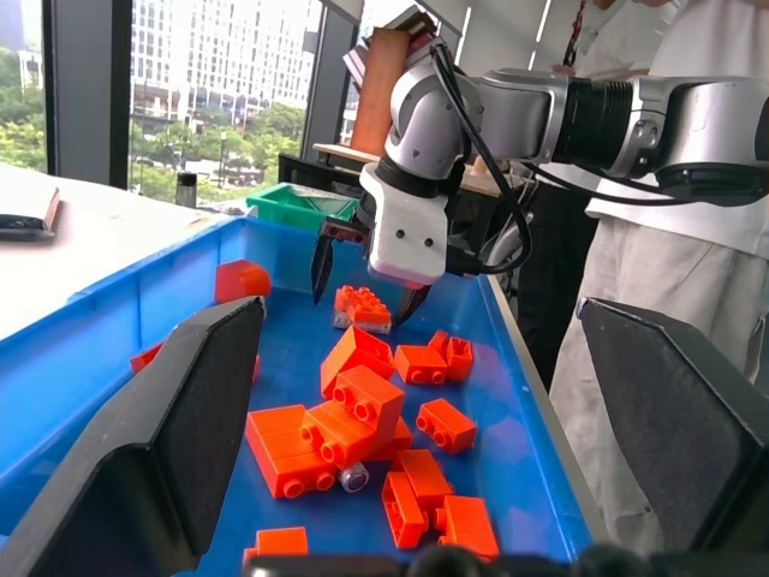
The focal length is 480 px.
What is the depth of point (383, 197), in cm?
29.1
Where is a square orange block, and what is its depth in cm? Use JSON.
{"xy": [421, 366], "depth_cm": 33.2}
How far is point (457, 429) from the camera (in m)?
0.272
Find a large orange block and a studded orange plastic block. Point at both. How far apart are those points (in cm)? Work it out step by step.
Large orange block: pixel (428, 481), depth ~ 22.8 cm
Studded orange plastic block: pixel (356, 349), depth ~ 27.2 cm
Difference in the image plane ~ 6.9 cm
Depth difference = 27.2 - 22.8 = 4.4 cm
Total distance = sqrt(difference in the image plane**2 + depth difference**2) = sqrt(6.9**2 + 4.4**2) = 8.2 cm
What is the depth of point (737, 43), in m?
0.815
